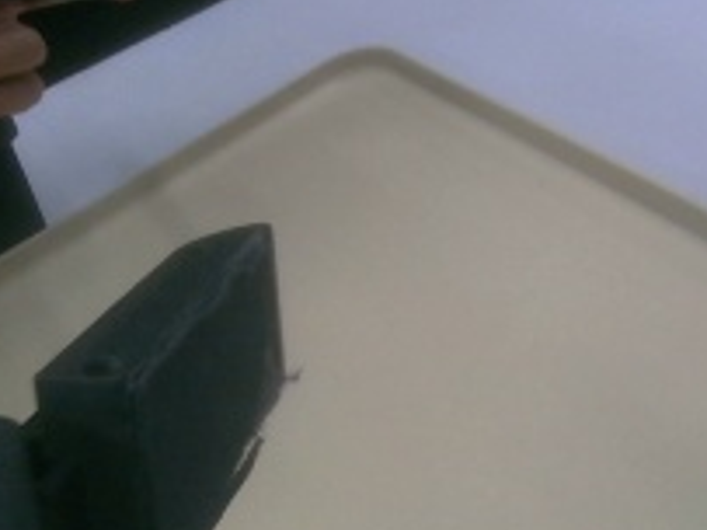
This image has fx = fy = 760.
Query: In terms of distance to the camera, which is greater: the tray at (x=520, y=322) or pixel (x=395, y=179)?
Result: pixel (x=395, y=179)
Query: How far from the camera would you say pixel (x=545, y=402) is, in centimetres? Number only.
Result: 24
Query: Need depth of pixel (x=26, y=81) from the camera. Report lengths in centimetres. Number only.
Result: 32
